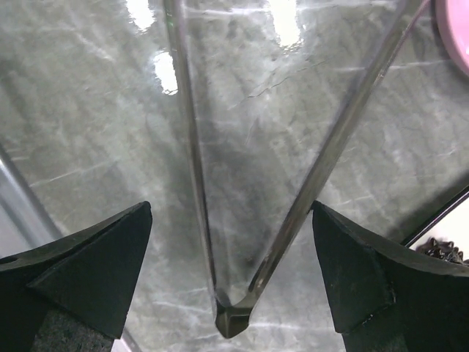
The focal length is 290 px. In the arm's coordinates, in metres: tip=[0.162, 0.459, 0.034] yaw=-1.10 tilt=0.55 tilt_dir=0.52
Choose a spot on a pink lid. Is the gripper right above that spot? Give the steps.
Pink lid: at (456, 39)
Going straight down, the gripper lands at: (232, 193)
Gap right in the picture: about 0.103 m
Gap up in the picture: about 0.081 m
Picture right, in the arm's axes = (cos(yaw), sin(yaw)) = (cos(-1.10), sin(-1.10)) = (0.454, -0.891)
Picture up, in the arm's axes = (-sin(yaw), cos(yaw)) = (0.891, 0.454)
Move = gap right * picture right + gap up * picture up = 0.103 * (0.454, -0.891) + 0.081 * (0.891, 0.454) = (0.119, -0.055) m
Target = tip + move = (0.162, 0.459) + (0.119, -0.055) = (0.281, 0.404) m
Length of the move = sqrt(0.119^2 + (-0.055)^2) = 0.131 m
Lined up (within 0.02 m)? 0.131 >= 0.02, so no
